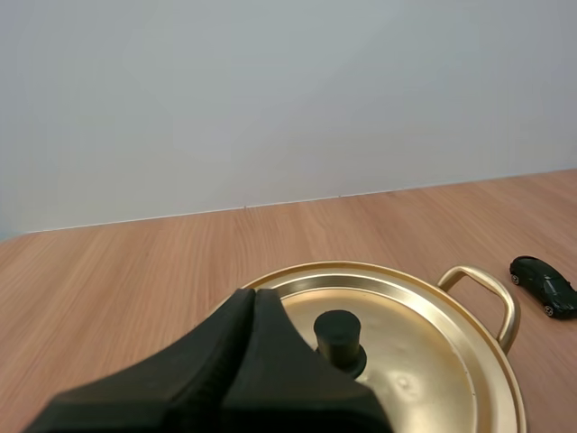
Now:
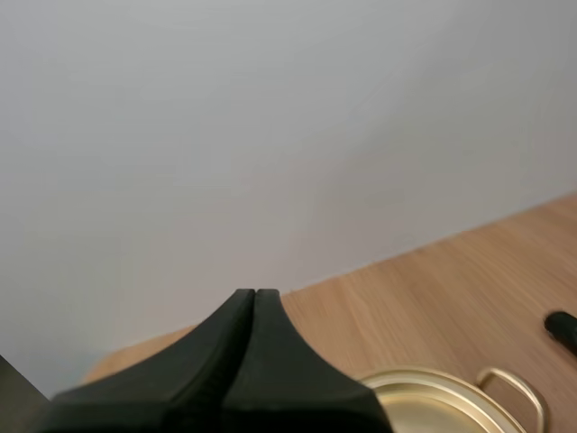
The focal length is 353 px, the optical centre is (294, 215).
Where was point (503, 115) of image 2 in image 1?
[512, 61]
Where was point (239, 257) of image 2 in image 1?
[193, 151]
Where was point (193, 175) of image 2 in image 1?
[158, 31]
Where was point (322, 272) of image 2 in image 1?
[282, 194]
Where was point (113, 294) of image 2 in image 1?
[34, 160]
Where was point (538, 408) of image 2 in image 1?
[510, 304]
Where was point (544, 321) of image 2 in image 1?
[512, 265]
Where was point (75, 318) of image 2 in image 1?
out of view
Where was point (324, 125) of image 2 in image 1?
[321, 13]
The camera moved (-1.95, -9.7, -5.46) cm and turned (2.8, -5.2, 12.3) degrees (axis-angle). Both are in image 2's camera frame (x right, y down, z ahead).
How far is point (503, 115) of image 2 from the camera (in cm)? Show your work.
In image 1: (512, 61)
Lens distortion: small
Corrected for the turn = (512, 61) rotated by (-2.8, 5.2, -12.3) degrees = (514, 25)
Parallax in y = 25 - 115 = -90 px
Pixels from centre = 25 - 215 = -190 px
Depth = (focal length × move down - pixels from centre × move ahead) / parallax = (353 × (-9.7) - (-190) × (-5.46)) / (-90) = (-3424.1 - 1037.4) / (-90) = -4461.5 / (-90) = 49.6 cm
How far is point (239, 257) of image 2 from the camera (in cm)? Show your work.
In image 1: (193, 151)
Lens distortion: small
Corrected for the turn = (193, 151) rotated by (-2.8, 5.2, -12.3) degrees = (218, 189)
Parallax in y = 189 - 257 = -68 px
Pixels from centre = 189 - 215 = -26 px
Depth = (focal length × move down - pixels from centre × move ahead) / parallax = (353 × (-9.7) - (-26) × (-5.46)) / (-68) = (-3424.1 - 141.96) / (-68) = -3566.06 / (-68) = 52.4 cm
